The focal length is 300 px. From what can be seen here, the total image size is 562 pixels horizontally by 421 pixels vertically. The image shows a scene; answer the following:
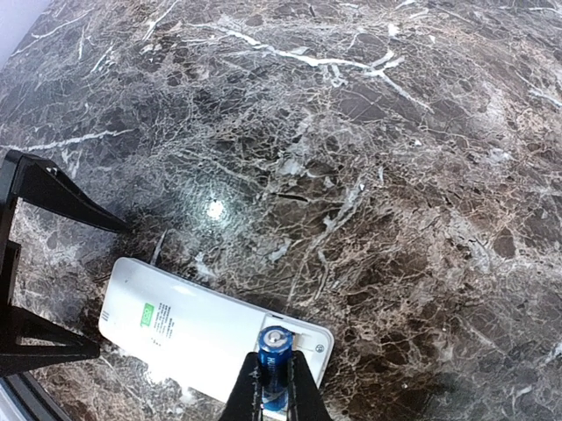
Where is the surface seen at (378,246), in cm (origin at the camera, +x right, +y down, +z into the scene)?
(5.6, 1.9, 15.3)

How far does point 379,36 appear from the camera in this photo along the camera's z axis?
0.620 ft

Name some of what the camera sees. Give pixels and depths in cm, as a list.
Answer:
- blue battery [275,365]: 8.2 cm
- remote [194,333]: 14.6 cm

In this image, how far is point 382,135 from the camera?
0.169 meters

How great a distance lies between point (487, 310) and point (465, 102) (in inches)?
5.09

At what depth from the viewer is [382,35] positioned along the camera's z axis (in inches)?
7.43

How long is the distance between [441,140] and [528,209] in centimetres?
6.9

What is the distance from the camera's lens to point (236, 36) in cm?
22.2

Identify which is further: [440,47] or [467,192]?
[440,47]

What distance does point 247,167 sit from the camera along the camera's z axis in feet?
0.604

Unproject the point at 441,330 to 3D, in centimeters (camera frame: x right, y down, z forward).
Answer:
(8.8, 6.2, 13.2)

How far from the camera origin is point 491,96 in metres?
0.157

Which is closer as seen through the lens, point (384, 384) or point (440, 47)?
point (384, 384)

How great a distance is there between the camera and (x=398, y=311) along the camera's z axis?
0.141 m

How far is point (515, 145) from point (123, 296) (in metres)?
0.262

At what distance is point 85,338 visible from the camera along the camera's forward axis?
0.167m

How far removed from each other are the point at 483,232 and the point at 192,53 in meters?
0.253

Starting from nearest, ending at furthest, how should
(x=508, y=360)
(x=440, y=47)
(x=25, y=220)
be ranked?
(x=508, y=360) < (x=440, y=47) < (x=25, y=220)
